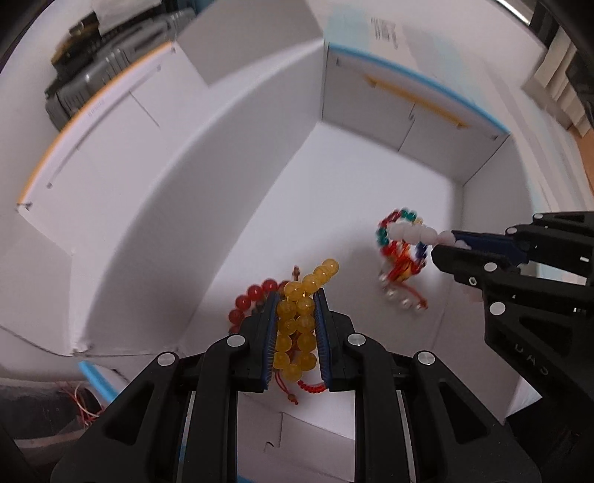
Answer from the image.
From this vantage point, how far off is the white beads located at (x=412, y=233)?
a) 10 in b) 5 in
-> b
What's the spatial distance between the open white box located at (x=238, y=208) and the spot at pixel (x=223, y=267)?
a) 4 in b) 2 in c) 1 in
-> b
Taking depth into account, what's the distance between the white beads located at (x=412, y=233) and the spot at pixel (x=424, y=199)?
a) 3 in b) 5 in
-> b
Check if the spot at pixel (x=244, y=386) is closer to camera than the open white box located at (x=238, y=208).
a) No b) Yes
-> b
What distance is there between the spot at pixel (x=160, y=286) and the spot at pixel (x=365, y=218)?
a) 3 in b) 5 in c) 8 in d) 2 in
-> c
Depth of the spot at pixel (x=424, y=199) from the viewer?
a) 16 in b) 6 in c) 3 in d) 9 in
-> d
